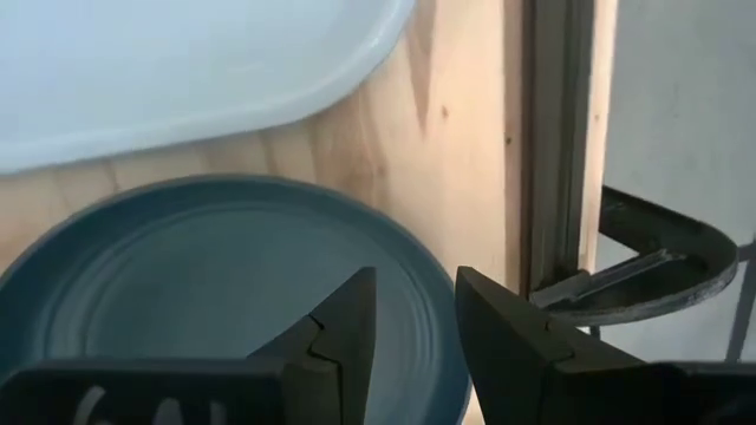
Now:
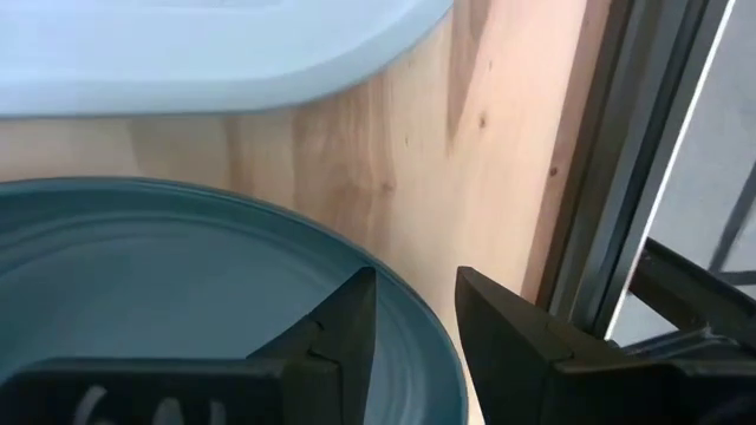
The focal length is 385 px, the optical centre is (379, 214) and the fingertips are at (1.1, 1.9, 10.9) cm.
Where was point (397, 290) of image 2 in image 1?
[408, 244]
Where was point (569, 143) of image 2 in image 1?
[516, 118]
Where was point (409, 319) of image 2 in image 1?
[417, 270]
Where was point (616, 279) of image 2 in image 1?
[572, 223]
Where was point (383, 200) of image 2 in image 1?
[381, 178]
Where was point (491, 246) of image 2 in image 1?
[473, 204]
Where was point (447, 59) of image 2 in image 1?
[409, 71]
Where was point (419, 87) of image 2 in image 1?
[393, 93]
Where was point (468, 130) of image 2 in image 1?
[435, 121]
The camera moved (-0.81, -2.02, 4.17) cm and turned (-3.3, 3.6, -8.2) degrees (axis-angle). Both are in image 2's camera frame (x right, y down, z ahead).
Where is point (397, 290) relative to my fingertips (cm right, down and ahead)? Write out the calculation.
In image 1: (408, 244)
Lens distortion: small
Without the rotation = (408, 244) rotated by (3.3, -3.6, 8.2) degrees = (381, 224)
Shift in y = 224 - 290 = -66 px
Pixels from centre = 224 - 214 = 10 px
Depth = (focal length · move down - pixels from centre · move ahead) / shift = (385 · (-2.02) - 10 · 4.17) / (-66) = (-777.7 - 41.7) / (-66) = -819.4 / (-66) = 12.4 cm
Right of the camera = (x - centre x) · depth / focal length = (397 - 379) · 12.4 / 385 = 0.6 cm
Down from the camera = (y - centre y) · depth / focal length = (290 - 214) · 12.4 / 385 = 2.4 cm
From the fingertips = (right, down, depth) - fingertips = (0.6, 2.4, 12.4) - (1.1, 1.9, 10.9) = (-0.5, 0.5, 1.5) cm
Would the fingertips close on that exact spot? maybe
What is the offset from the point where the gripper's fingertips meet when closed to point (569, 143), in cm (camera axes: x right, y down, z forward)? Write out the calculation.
In image 1: (516, 118)
Lens distortion: small
Without the rotation = (516, 118) rotated by (3.3, -3.6, 8.2) degrees = (505, 115)
Shift in x = 505 - 569 = -64 px
Pixels from centre = 505 - 379 = 126 px
Depth = (focal length · move right - pixels from centre · move ahead) / shift = (385 · (-0.81) - 126 · 4.17) / (-64) = (-311.85 - 525.42) / (-64) = -837.27 / (-64) = 13.1 cm
Right of the camera = (x - centre x) · depth / focal length = (569 - 379) · 13.1 / 385 = 6.5 cm
Down from the camera = (y - centre y) · depth / focal length = (143 - 214) · 13.1 / 385 = -2.4 cm
From the fingertips = (right, down, depth) - fingertips = (6.5, -2.4, 13.1) - (1.1, 1.9, 10.9) = (5.4, -4.3, 2.2) cm
Would the fingertips close on that exact spot? no
